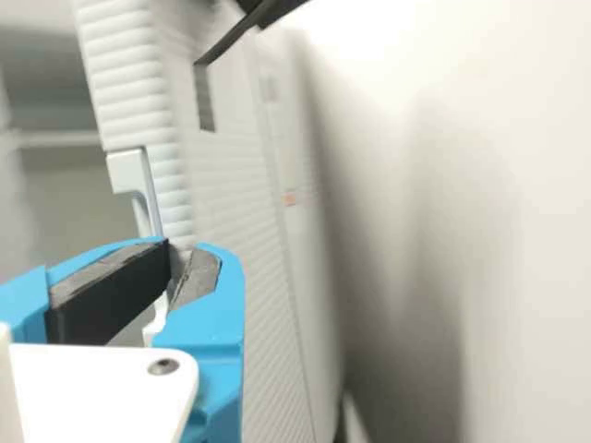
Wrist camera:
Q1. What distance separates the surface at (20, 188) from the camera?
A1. 29.9 centimeters

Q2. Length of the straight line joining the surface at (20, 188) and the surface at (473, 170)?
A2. 36.2 centimeters

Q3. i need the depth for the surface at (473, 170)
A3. 37.1 centimeters

